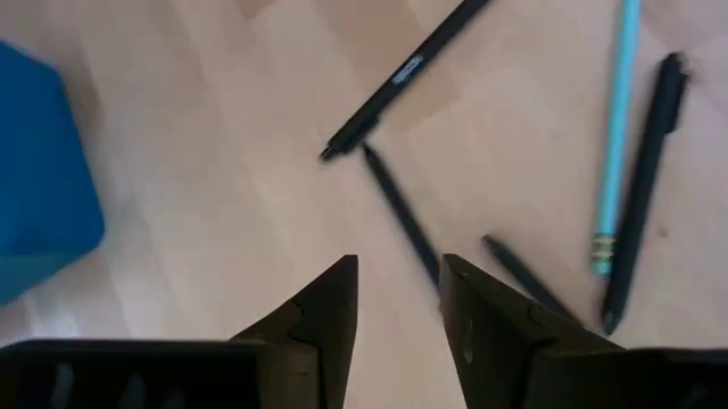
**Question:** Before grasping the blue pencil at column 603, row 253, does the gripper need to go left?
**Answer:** no

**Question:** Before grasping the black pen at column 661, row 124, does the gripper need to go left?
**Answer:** no

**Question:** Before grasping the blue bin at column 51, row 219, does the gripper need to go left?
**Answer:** yes

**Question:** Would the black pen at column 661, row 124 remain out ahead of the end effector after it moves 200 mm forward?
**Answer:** no

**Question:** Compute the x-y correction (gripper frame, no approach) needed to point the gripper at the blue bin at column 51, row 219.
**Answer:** left: 22.0 cm, down: 3.4 cm

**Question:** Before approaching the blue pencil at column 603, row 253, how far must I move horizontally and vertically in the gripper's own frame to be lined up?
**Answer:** right: 10.6 cm, down: 2.7 cm

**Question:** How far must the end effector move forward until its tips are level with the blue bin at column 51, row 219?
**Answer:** 12.7 cm

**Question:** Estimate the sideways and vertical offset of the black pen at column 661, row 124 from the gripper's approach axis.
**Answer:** right: 13.0 cm, up: 3.4 cm

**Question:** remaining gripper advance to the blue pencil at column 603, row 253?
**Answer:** 6.5 cm

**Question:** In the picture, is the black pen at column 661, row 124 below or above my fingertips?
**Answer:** above

